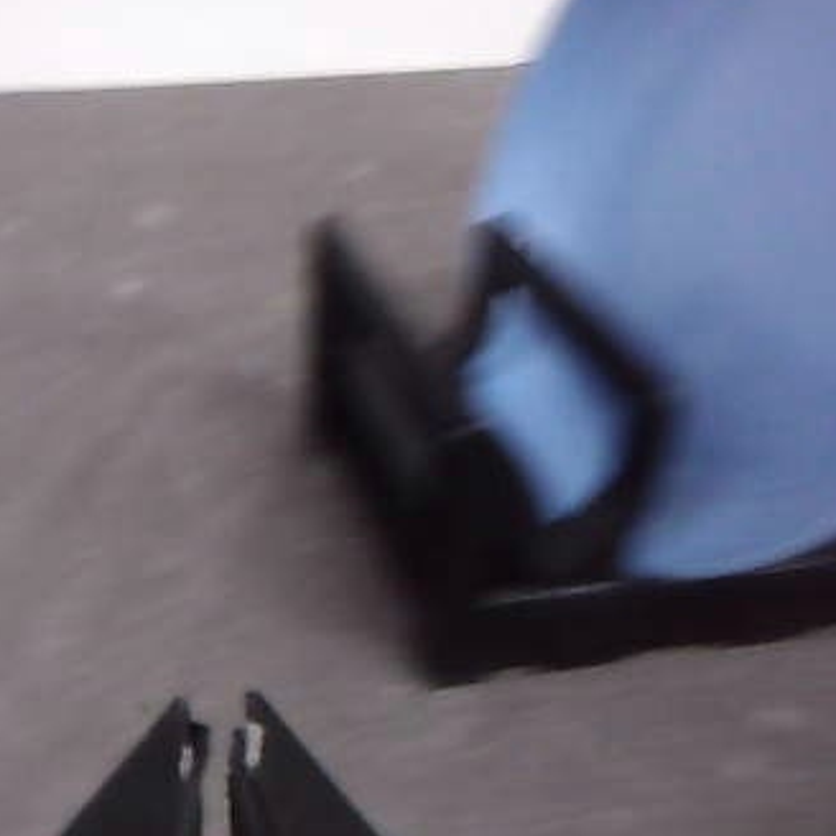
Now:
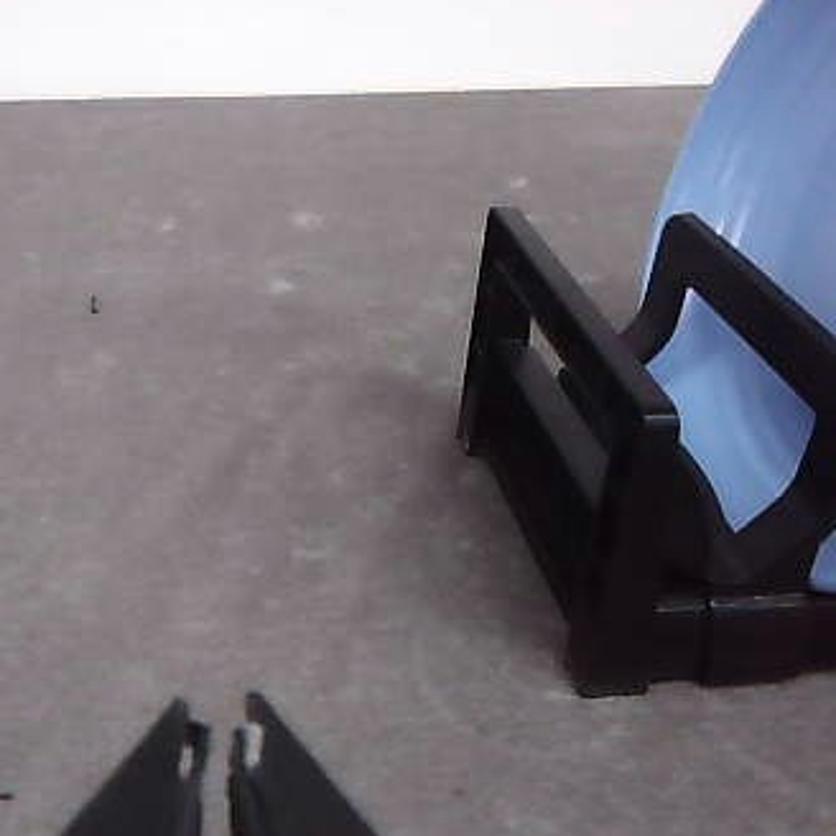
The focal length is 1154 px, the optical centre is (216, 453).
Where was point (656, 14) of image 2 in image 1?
[483, 3]
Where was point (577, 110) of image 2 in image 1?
[413, 99]
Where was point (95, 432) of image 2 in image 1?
out of view
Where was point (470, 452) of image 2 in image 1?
[315, 452]
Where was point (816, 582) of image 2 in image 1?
[632, 569]
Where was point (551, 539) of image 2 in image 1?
[391, 535]
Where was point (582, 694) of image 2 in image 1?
[425, 687]
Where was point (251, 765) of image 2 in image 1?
on the gripper
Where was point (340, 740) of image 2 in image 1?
hidden
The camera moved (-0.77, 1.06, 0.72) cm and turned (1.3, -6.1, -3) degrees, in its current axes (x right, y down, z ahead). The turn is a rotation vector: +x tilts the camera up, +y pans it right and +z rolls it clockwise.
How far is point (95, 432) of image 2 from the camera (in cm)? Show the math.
Match in image 1: out of view, so can't triangulate
Depth ~ 38.8 cm
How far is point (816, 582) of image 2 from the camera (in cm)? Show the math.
Match in image 1: (632, 569)
Lens distortion: small
With the camera's turn undone = (632, 569) rotated by (-1.3, 6.1, 3) degrees = (770, 627)
Parallax in x = 770 - 816 = -46 px
Pixels from centre = 770 - 216 = 554 px
Depth = (focal length * move right - pixels from centre * move ahead) / parallax = (1154 * (-0.77) - 554 * 0.72) / (-46) = (-888.58 - 398.88) / (-46) = -1287.46 / (-46) = 28.0 cm
